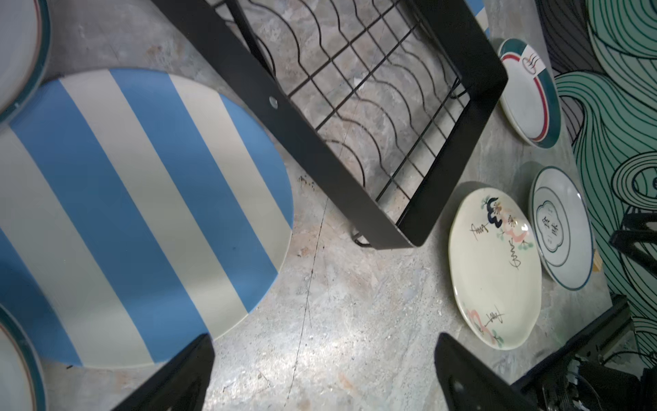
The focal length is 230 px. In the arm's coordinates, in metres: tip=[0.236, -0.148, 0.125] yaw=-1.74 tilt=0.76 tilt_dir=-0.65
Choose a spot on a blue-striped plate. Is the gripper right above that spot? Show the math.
Blue-striped plate: pixel (147, 213)
Where the gripper would land: (267, 299)
Offset right in the picture ≈ -0.091 m
Offset up in the picture ≈ 0.064 m
Picture right, in the arm's axes = (cos(yaw), sin(yaw)) = (cos(-1.74), sin(-1.74)) = (-0.168, -0.986)
Picture up, in the arm's axes = (-sin(yaw), cos(yaw)) = (0.986, -0.168)
Move = offset right × picture right + offset up × picture up = -0.091 × (-0.168, -0.986) + 0.064 × (0.986, -0.168) = (0.078, 0.079) m
Target = tip + move = (0.236, -0.148) + (0.078, 0.079) = (0.314, -0.069) m
Length of the move = √(0.078² + 0.079²) = 0.111 m
Lined up (within 0.02 m)? 0.111 ≥ 0.02, so no
